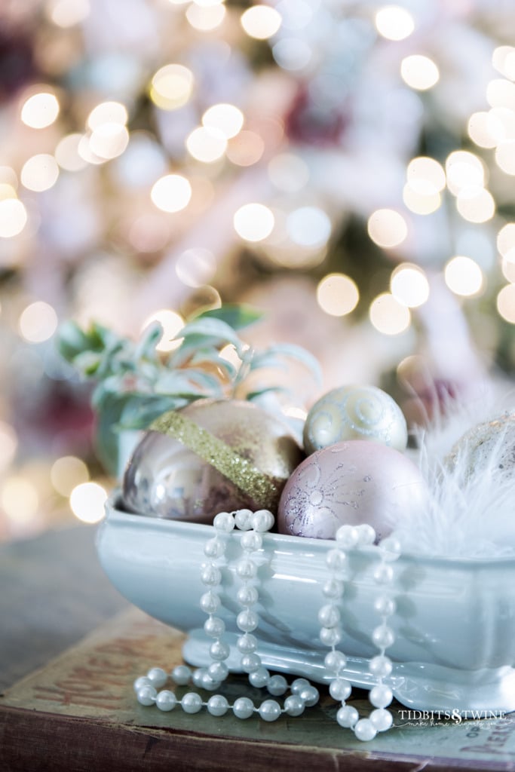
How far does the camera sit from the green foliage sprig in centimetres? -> Approx. 69.9 centimetres
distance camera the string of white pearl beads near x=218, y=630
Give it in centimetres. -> Approx. 58.2 centimetres
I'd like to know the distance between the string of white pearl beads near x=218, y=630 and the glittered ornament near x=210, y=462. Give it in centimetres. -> Approx. 8.8 centimetres
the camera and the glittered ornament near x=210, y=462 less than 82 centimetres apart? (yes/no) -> Yes
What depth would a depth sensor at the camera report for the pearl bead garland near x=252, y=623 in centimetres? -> Approx. 56.6 centimetres
